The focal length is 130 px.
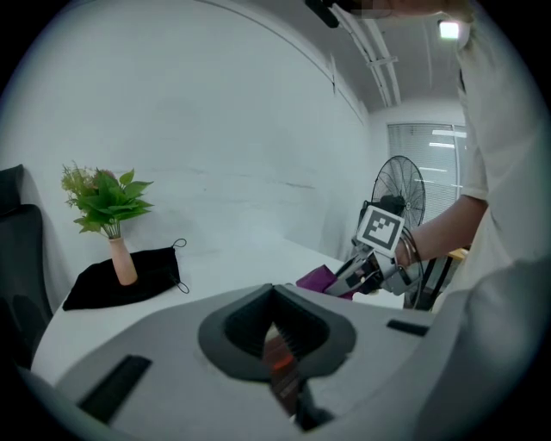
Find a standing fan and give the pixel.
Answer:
(398, 185)

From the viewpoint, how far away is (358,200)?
1.540 meters

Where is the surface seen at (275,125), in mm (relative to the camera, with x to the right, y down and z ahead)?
(-3, -475, 559)

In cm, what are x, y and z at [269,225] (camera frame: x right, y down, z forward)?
(-3.0, 2.3, 66.0)

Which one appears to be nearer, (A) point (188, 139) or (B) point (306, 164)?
(A) point (188, 139)

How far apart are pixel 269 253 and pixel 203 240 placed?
0.893 feet

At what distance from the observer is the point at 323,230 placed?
1032 millimetres

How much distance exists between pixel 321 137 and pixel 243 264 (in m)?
0.953

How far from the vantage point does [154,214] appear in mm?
339

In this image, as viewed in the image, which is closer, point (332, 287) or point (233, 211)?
point (332, 287)

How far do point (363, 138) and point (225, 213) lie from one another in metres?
2.053

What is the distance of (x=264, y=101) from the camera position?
49.3 cm

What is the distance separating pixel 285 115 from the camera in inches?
22.99

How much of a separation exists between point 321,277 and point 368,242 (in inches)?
4.20

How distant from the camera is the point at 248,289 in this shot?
93mm

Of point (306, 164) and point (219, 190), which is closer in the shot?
point (219, 190)

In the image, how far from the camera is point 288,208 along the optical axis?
28.58 inches

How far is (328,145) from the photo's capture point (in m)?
0.879
